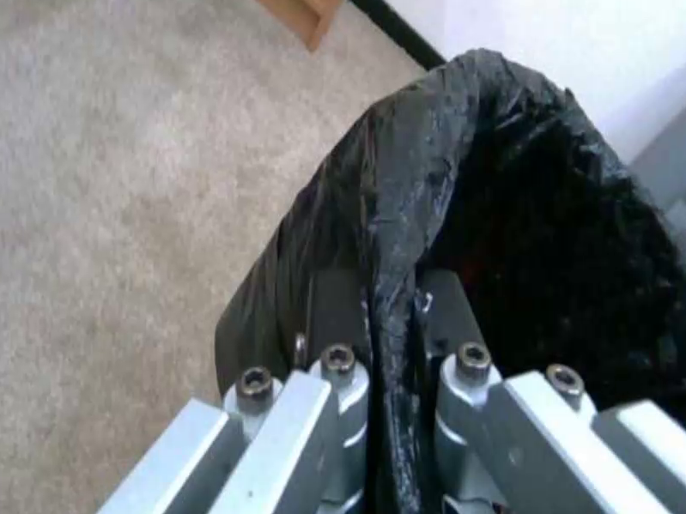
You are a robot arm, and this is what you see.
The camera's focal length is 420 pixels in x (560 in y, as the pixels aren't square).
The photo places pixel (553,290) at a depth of 24.8 cm.
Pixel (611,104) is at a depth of 106.1 cm.
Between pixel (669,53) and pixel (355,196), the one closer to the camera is pixel (355,196).
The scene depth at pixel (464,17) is 102.7 cm.
